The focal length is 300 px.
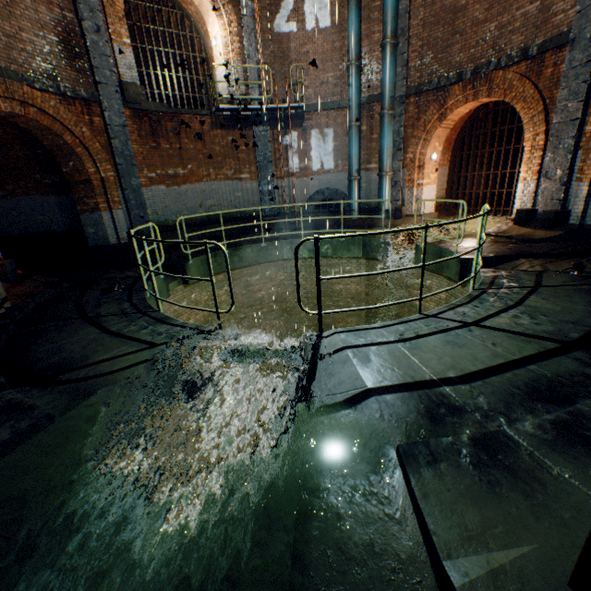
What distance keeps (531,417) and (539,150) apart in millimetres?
9310

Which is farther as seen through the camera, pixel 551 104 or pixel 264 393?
pixel 551 104

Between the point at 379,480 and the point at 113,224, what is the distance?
11.2 meters

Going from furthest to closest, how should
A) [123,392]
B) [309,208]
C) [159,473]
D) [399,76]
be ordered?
[309,208], [399,76], [123,392], [159,473]

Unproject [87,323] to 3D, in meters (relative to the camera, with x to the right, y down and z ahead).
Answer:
(-3.28, 0.44, 4.65)

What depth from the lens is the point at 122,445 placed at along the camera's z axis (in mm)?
2494

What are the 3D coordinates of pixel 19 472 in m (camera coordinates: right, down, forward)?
(-2.03, 1.30, 2.18)

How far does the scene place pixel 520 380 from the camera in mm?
2682

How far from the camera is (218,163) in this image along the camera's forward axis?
12.3m

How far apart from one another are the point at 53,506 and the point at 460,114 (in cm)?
1390

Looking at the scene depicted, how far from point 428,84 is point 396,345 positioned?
11.2m

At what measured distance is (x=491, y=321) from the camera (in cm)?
378

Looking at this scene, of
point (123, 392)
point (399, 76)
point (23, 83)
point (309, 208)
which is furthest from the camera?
point (309, 208)

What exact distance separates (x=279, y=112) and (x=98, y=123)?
21.8ft

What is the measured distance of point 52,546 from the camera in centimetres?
185

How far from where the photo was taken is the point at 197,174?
12031mm

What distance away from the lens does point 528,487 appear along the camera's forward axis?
1.64m

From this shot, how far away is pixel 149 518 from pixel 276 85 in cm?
1280

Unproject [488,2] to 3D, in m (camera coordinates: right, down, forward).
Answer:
(5.73, -8.68, 8.75)

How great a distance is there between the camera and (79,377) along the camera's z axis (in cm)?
324

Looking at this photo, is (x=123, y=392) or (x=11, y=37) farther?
(x=11, y=37)

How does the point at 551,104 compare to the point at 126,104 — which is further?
the point at 126,104

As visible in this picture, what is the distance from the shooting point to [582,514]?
1463 mm
